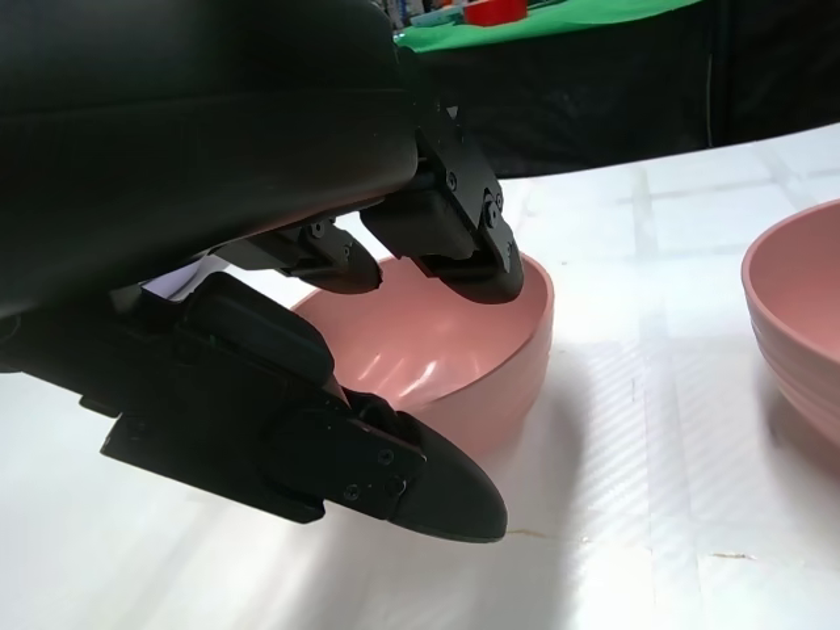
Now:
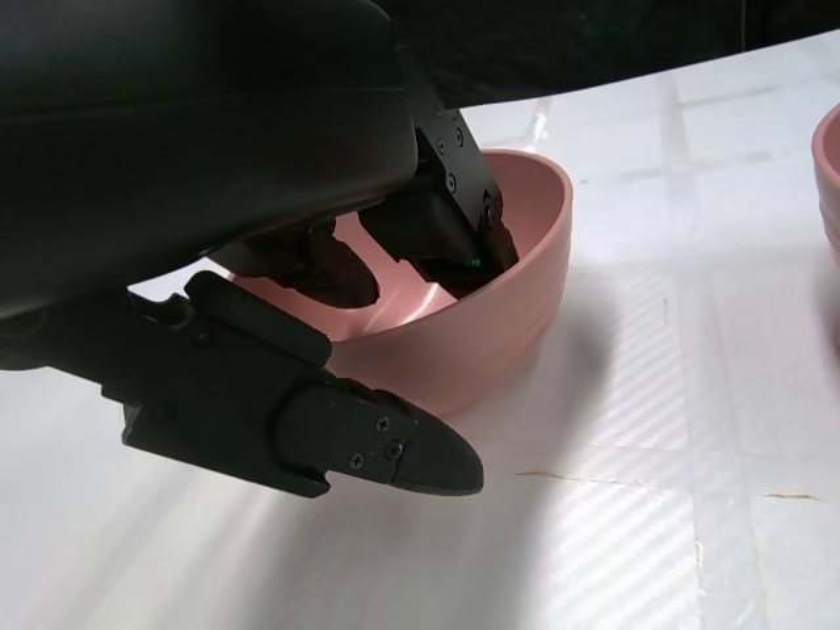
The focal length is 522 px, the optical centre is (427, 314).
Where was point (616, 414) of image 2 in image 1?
[589, 481]
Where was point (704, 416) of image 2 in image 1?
[663, 485]
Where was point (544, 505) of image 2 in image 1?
[528, 561]
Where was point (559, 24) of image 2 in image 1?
[544, 104]
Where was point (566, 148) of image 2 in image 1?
[549, 230]
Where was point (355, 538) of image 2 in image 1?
[363, 588]
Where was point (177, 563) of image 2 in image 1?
[200, 610]
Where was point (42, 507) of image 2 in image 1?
[63, 555]
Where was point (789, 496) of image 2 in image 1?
[729, 556]
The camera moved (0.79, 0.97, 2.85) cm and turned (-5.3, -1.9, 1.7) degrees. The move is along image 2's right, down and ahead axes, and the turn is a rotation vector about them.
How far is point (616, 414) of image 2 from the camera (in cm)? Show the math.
Match in image 1: (589, 481)
Lens distortion: small
Without the rotation = (589, 481) rotated by (5.3, 1.9, -1.7) degrees = (608, 426)
Parallax in y = 426 - 414 = 12 px
Pixels from centre = 426 - 314 = 112 px
Depth = (focal length × move down - pixels from centre × move ahead) / parallax = (522 × 0.97 - 112 × 2.85) / 12 = (506.34 - 319.2) / 12 = 187.14 / 12 = 15.6 cm
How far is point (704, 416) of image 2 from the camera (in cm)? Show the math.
Match in image 1: (663, 485)
Lens distortion: small
Without the rotation = (663, 485) rotated by (5.3, 1.9, -1.7) degrees = (682, 428)
Parallax in x = 682 - 704 = -22 px
Pixels from centre = 682 - 427 = 255 px
Depth = (focal length × move right - pixels from centre × move ahead) / parallax = (522 × 0.79 - 255 × 2.85) / (-22) = (412.38 - 726.75) / (-22) = -314.37 / (-22) = 14.3 cm
